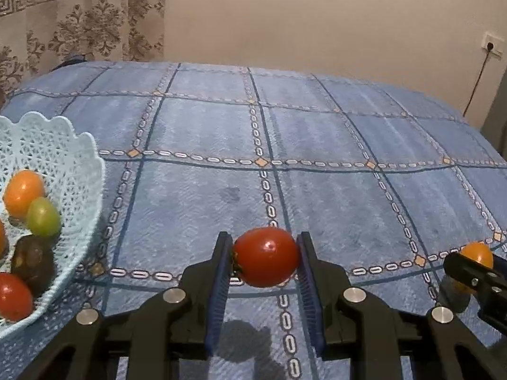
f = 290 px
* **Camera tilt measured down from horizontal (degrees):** 43°
